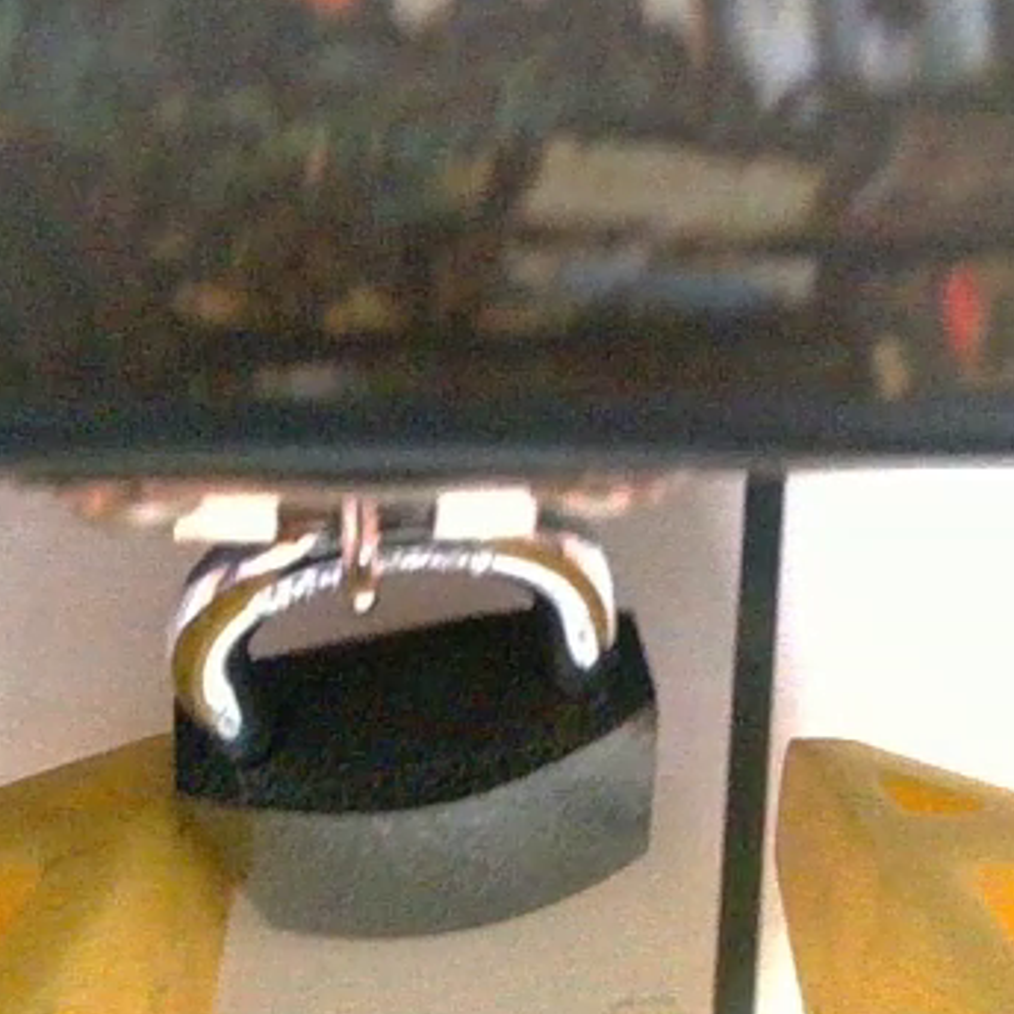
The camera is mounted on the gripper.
Test: the padlock width greater than 8 cm? Write 1 for yes and 0 for no.
Answer: 0
How far is the padlock from me, looking through this camera? (Unit: centimetres)
Answer: 8.1 cm
